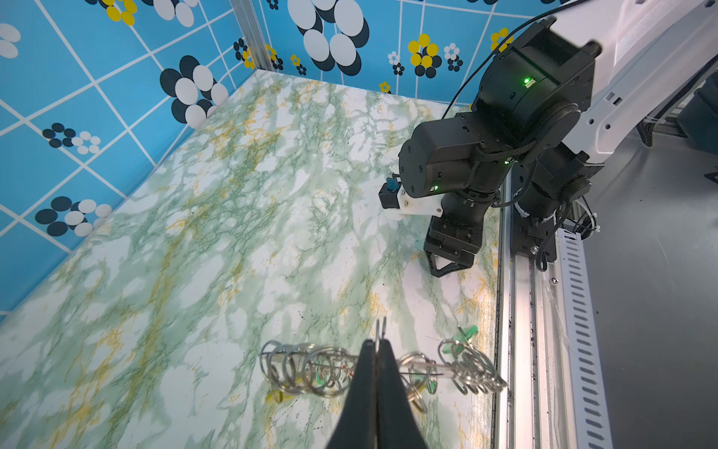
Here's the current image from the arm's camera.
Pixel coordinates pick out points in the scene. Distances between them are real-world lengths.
How far do you reckon point <171, 324> is from point <659, 142>? Answer: 100.5 centimetres
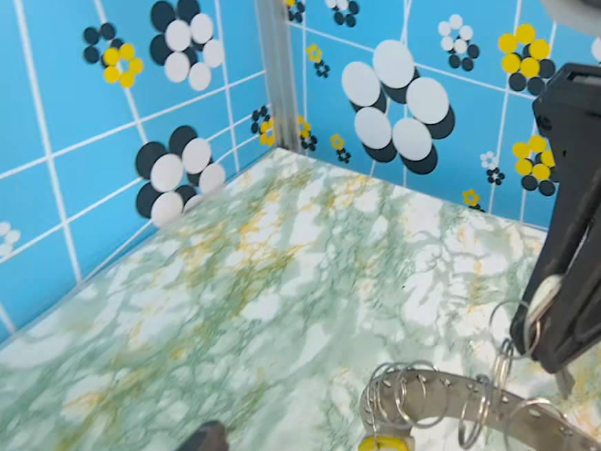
How far do you reckon point <496, 87> is from point <446, 333>? Answer: 35.7 centimetres
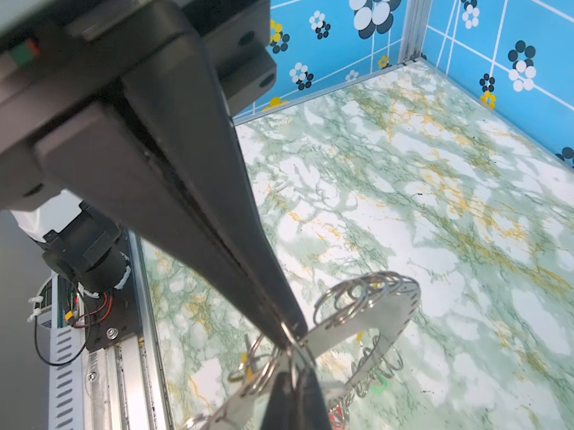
How far do you reckon point <91, 258> is from point <171, 73>? Answer: 42.7 centimetres
